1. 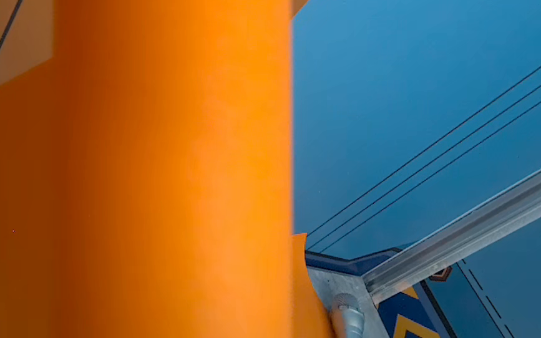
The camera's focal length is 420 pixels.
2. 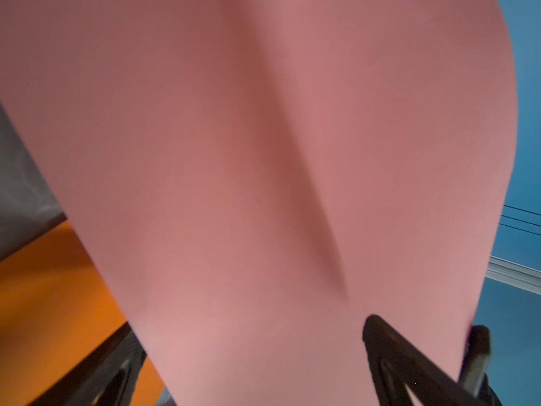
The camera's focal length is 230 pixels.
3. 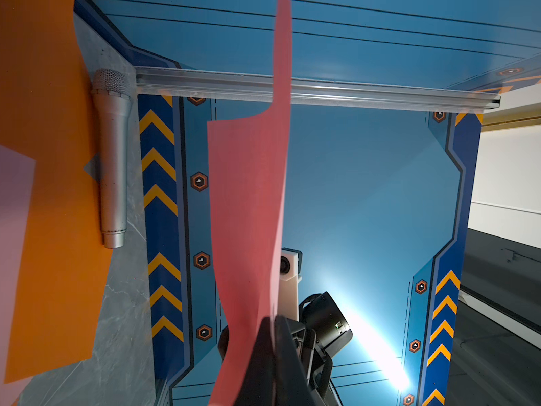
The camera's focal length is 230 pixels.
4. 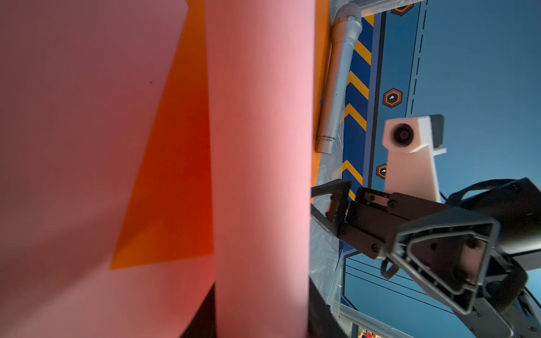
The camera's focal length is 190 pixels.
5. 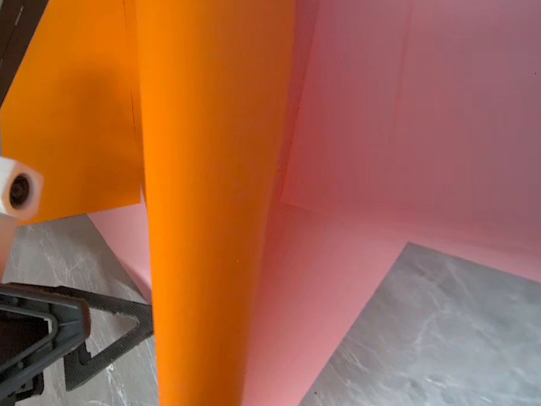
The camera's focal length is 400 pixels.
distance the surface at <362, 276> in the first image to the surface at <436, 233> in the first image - 15.9 centimeters
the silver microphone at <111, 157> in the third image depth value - 32.1 centimeters
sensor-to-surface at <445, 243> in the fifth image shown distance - 15.7 centimeters
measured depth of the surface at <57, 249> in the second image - 7.9 centimeters
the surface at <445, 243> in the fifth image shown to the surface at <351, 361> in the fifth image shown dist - 6.1 centimeters
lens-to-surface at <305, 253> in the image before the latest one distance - 6.0 centimeters
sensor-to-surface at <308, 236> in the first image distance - 71.6 centimeters
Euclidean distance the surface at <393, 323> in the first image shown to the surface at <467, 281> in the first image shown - 15.2 centimeters
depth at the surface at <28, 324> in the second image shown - 7.6 centimeters
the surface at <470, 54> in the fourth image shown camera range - 40.8 centimeters
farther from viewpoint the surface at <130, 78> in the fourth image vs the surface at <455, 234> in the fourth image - the surface at <455, 234> in the fourth image
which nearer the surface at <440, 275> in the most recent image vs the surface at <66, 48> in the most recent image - the surface at <440, 275> in the most recent image
